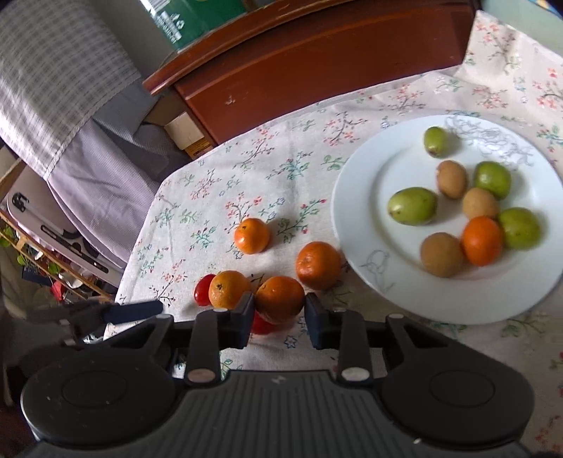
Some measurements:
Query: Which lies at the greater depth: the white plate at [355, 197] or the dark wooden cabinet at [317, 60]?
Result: My answer is the dark wooden cabinet.
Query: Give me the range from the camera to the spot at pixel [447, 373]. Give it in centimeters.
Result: The camera is 5.0 cm from the spot at pixel [447, 373].
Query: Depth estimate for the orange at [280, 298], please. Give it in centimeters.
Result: Maybe 13.3 cm.
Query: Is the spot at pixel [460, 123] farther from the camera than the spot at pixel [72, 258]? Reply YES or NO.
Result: NO
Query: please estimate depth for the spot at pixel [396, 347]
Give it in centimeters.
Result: Somewhere near 7.0 cm.
